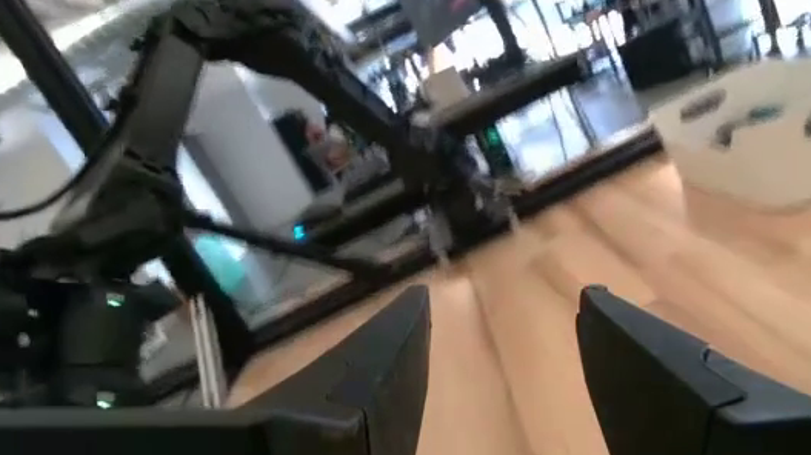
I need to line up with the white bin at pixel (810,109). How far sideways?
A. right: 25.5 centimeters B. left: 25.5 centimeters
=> A
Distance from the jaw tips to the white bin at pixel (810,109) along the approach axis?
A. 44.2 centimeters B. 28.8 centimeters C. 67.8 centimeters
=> B
